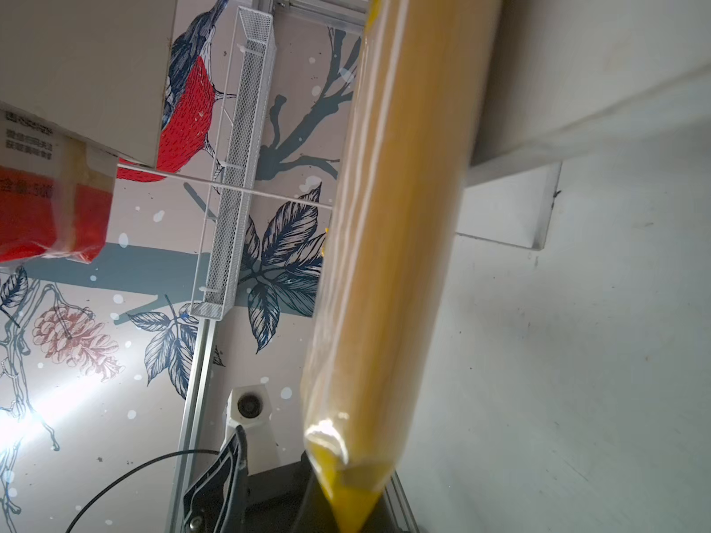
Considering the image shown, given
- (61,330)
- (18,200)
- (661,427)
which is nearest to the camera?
(18,200)

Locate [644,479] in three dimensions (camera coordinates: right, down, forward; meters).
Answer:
(0.159, 0.110, 0.172)

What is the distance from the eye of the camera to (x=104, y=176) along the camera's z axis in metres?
0.183

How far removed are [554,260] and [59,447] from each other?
84.7 cm

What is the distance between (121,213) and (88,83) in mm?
490

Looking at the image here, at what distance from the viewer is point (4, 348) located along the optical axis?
523mm

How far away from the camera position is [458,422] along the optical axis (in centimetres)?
35.0

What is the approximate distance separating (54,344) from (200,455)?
1.089 feet

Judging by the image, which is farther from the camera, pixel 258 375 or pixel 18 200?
pixel 258 375

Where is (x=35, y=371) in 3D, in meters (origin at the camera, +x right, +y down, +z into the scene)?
(-0.592, 0.181, 0.534)

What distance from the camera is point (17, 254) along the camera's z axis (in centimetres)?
13.9

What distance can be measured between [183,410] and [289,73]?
25.31 inches

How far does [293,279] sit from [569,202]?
45.9cm

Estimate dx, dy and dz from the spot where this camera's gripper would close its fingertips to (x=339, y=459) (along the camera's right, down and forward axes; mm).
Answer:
(1, -6, -24)

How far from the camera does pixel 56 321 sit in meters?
0.533

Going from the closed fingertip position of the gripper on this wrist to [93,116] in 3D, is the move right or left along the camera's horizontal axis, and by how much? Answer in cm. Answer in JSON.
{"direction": "left", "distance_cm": 13.5}

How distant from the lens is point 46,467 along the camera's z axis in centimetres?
54.7

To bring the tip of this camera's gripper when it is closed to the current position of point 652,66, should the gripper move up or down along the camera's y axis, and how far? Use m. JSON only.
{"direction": "up", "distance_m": 0.077}

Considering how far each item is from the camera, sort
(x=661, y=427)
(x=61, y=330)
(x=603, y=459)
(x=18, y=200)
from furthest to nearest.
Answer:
(x=61, y=330)
(x=603, y=459)
(x=661, y=427)
(x=18, y=200)

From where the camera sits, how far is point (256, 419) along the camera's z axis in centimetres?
25.6

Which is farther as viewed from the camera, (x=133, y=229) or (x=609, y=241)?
(x=133, y=229)

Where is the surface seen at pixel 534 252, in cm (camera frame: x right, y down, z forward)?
(16.2, -1.2, 27.7)

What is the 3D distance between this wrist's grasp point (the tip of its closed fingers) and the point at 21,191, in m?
0.173

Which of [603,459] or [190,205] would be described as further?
[190,205]

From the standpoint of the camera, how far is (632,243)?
197 millimetres

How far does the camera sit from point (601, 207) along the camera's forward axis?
221 millimetres
